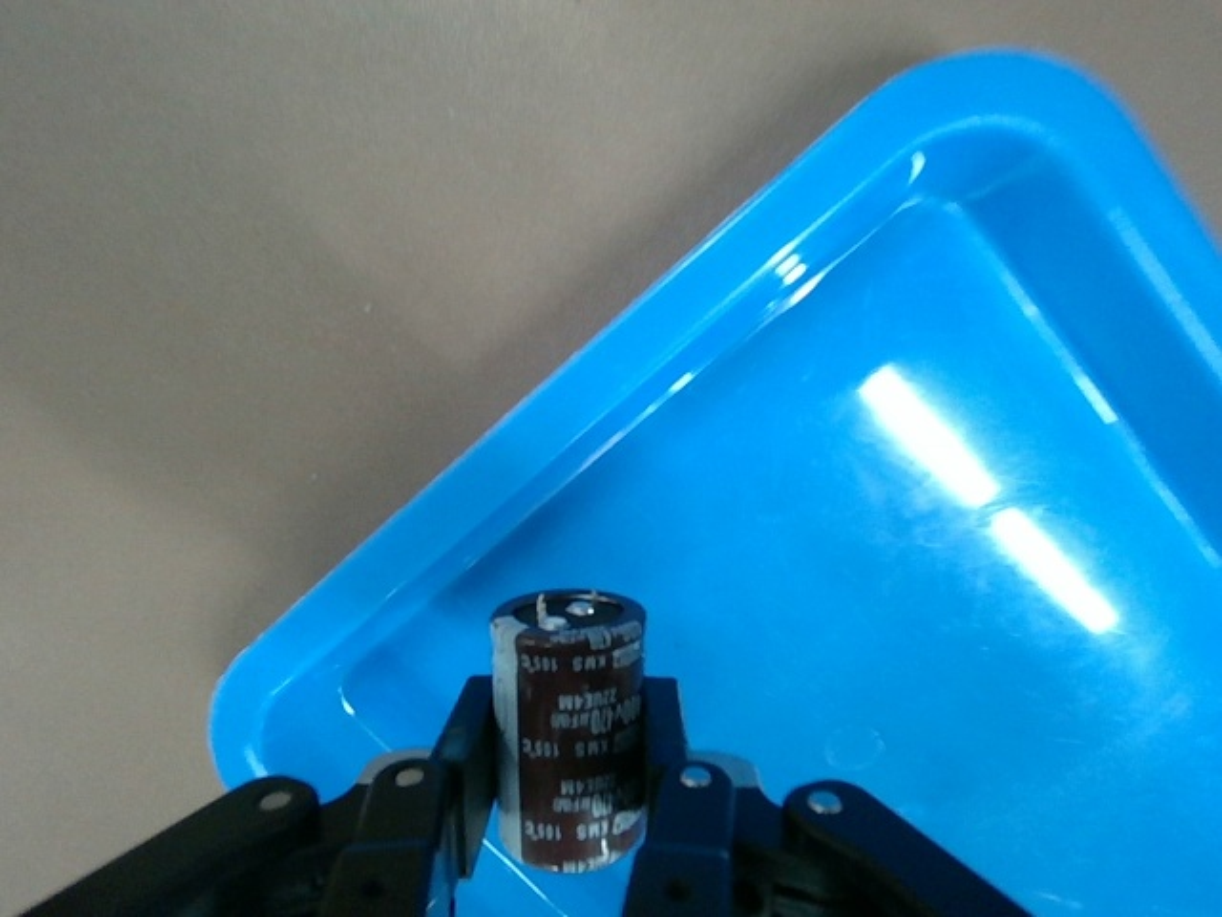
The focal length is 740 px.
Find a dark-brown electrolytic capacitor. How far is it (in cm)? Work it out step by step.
Location: (568, 719)
Edge pixels: (567, 591), (570, 872)
Apparent size = √((570 - 567)² + (872 - 591)²) = 281 px
Real size ≈ 5.3 cm
Distance from the camera = focal length · real size / apparent size = 740 · 5.3 / 281 = 14.0 cm
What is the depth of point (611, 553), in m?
0.199
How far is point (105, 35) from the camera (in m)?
0.178
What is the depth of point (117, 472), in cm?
20.7
